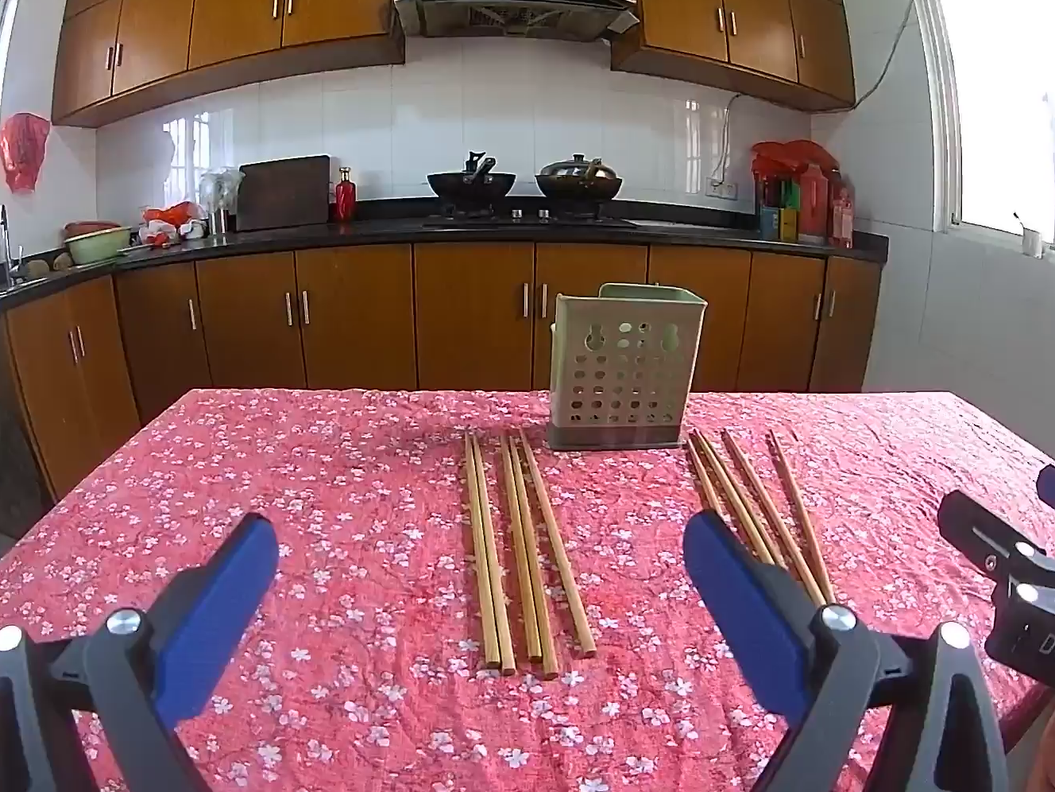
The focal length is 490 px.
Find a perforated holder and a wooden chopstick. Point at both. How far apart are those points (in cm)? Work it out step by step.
Perforated holder: at (624, 349), depth ~ 39.8 cm
Wooden chopstick: at (787, 475), depth ~ 36.8 cm
Difference in the image plane ~ 18.7 cm
Depth difference = 39.8 - 36.8 = 3.0 cm
Distance = sqrt(difference in the image plane**2 + depth difference**2) = sqrt(18.7**2 + 3.0**2) = 18.9 cm
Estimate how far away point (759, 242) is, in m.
1.459
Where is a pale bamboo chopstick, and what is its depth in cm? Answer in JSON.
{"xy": [540, 489], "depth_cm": 36.8}
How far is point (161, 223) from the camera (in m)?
1.670
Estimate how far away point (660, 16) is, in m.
1.333
